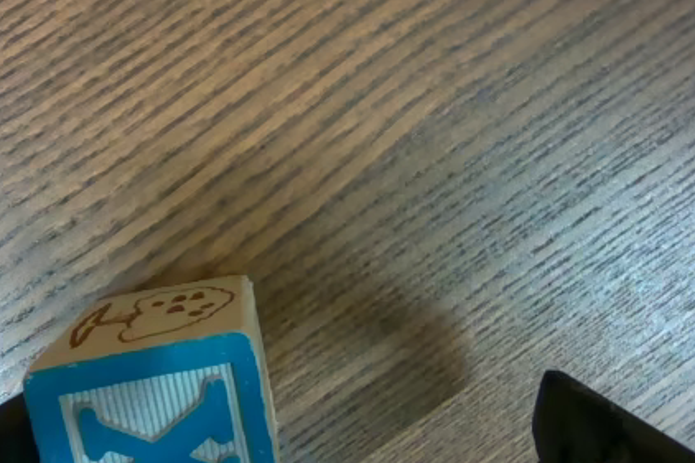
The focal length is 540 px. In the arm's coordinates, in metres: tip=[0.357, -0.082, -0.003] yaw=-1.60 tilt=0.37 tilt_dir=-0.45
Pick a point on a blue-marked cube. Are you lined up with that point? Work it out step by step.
Blue-marked cube: pixel (145, 388)
Going straight down, the gripper lands at: (307, 377)
Error right in the picture ≈ -0.024 m
Error up in the picture ≈ 0.013 m (as if seen from straight overhead; perspective puts the point's pixel below the landing spot)
Picture right, in the arm's axes = (cos(yaw), sin(yaw)) = (cos(-1.60), sin(-1.60)) = (-0.029, -1.000)
Picture up, in the arm's axes = (-sin(yaw), cos(yaw)) = (1.000, -0.029)
Move = error right × picture right + error up × picture up = -0.024 × (-0.029, -1.000) + 0.013 × (1.000, -0.029) = (0.014, 0.024) m
Target = tip + move = (0.357, -0.082) + (0.014, 0.024) = (0.371, -0.058) m
Distance to move = √(0.014² + 0.024²) = 0.028 m
Lined up (within 0.02 m)? 0.028 ≥ 0.02, so no
